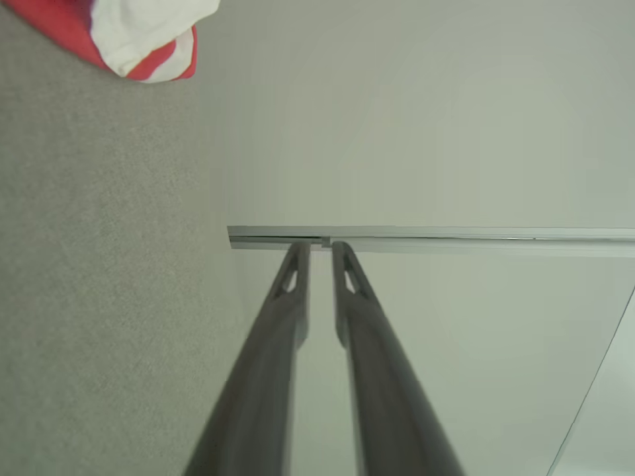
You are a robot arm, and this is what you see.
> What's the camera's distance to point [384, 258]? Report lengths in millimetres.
752 millimeters.
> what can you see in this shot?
a red and white cloth, a grey speckled surface, pale flat panels with a metal strip between them, and the gripper's two fingers.
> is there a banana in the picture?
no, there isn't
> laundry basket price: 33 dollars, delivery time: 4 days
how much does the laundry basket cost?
the laundry basket costs 33 dollars.
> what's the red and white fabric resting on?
it looks like it's resting on the grey speckled surface, next to a pale panel.
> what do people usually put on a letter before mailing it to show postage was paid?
a stamp
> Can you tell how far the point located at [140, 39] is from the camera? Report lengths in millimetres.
176 millimeters.
